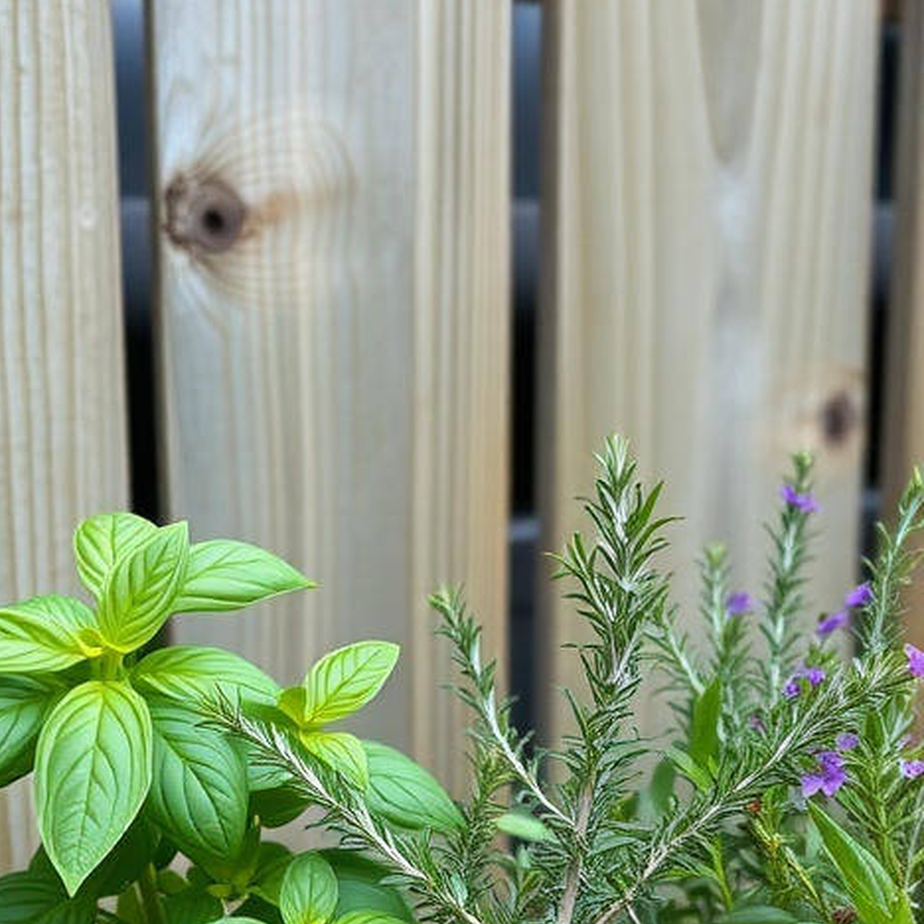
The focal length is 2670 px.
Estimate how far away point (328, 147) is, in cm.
121.6
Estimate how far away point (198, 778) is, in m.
0.960
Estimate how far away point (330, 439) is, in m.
1.247
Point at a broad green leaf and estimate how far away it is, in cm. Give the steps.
Position in the image: (91, 774)
Edge pixels: (68, 893), (111, 682)
Size in the image = √((111 − 68)² + (893 − 682)²) = 215 px
Actual size ≈ 7.5 cm
Depth = focal length × actual size ÷ size in the image = 2670 × 7.5 ÷ 215 = 93.1 cm
